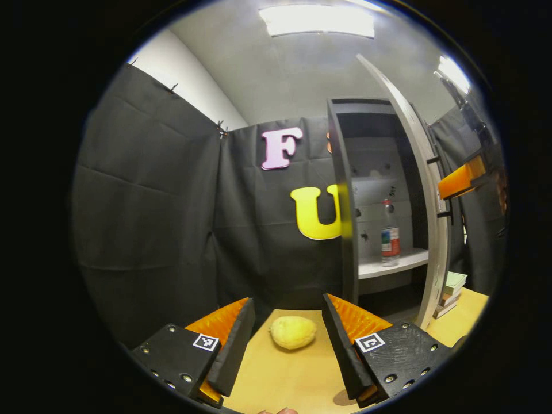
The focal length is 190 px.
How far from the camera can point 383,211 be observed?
0.716 m

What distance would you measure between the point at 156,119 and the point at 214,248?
40.42 inches

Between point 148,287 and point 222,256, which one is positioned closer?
point 148,287

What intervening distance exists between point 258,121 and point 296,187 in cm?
286.2

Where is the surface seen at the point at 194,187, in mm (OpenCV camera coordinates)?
(-534, -146, 1100)

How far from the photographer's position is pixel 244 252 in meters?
1.048

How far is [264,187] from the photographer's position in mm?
1120

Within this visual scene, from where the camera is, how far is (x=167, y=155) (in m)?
0.919

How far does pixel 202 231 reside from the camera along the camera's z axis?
1.084 metres

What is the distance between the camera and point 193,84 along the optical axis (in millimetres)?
1662

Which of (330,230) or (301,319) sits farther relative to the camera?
(330,230)

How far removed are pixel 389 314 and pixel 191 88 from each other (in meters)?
2.853

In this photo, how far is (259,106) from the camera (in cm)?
281.5

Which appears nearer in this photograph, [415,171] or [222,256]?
[415,171]

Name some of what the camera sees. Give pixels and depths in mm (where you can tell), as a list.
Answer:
- wooden table (289, 379)
- grey door (430, 190)
- yellow lemon-like fruit (294, 332): 512 mm
- clear bottle (390, 234)
- cabinet (344, 190)

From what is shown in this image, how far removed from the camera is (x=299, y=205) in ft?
3.315

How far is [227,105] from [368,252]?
10.089ft

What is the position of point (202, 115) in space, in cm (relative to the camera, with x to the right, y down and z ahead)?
(-62.1, -85.5, 125.6)
